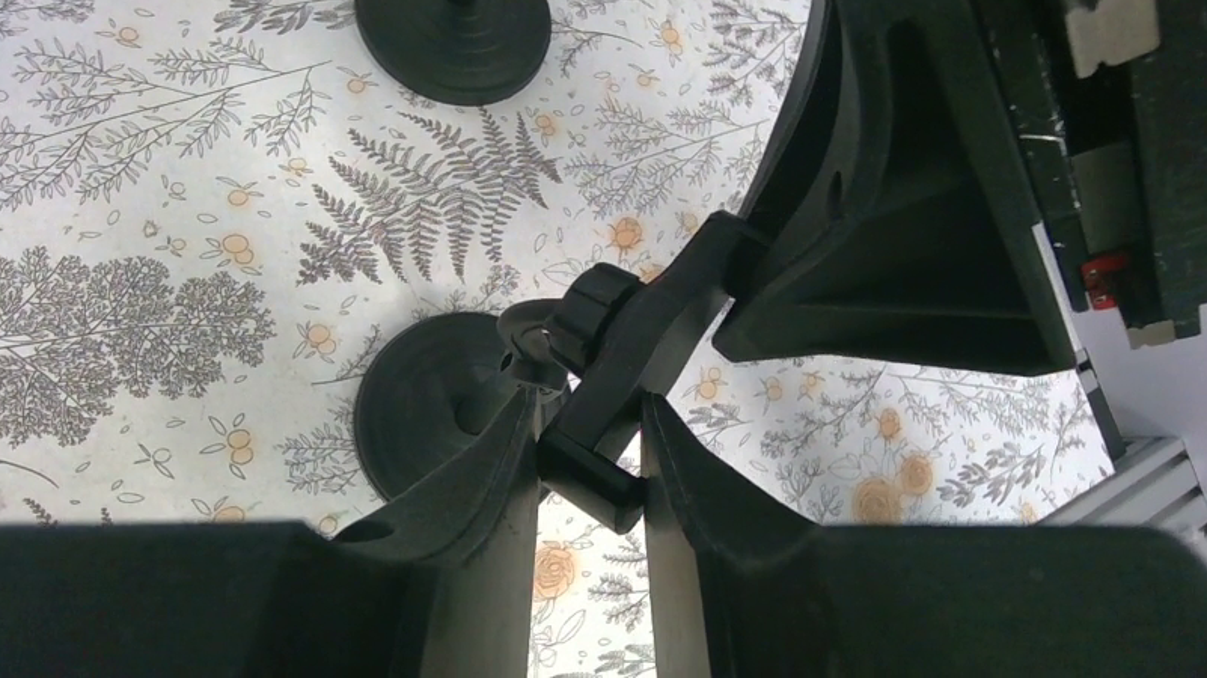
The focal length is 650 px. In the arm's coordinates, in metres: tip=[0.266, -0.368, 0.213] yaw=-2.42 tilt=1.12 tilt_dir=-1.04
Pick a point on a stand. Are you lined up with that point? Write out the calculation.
Stand: at (452, 14)
Where the gripper would land if lowered vertically: (595, 404)
Offset right in the image: about -0.018 m
Offset up in the image: about 0.233 m
Image right, in the arm's axes = (cos(yaw), sin(yaw)) = (cos(-2.42), sin(-2.42)) = (-0.751, -0.661)
Image up, in the arm's axes = (-sin(yaw), cos(yaw)) = (0.661, -0.751)
Move = offset right * image right + offset up * image up = -0.018 * (-0.751, -0.661) + 0.233 * (0.661, -0.751) = (0.168, -0.163) m
Target = tip + move = (0.266, -0.368) + (0.168, -0.163) = (0.434, -0.531) m
Length of the move = sqrt(0.168^2 + (-0.163)^2) = 0.234 m
Lined up (within 0.02 m)? 0.234 >= 0.02, so no
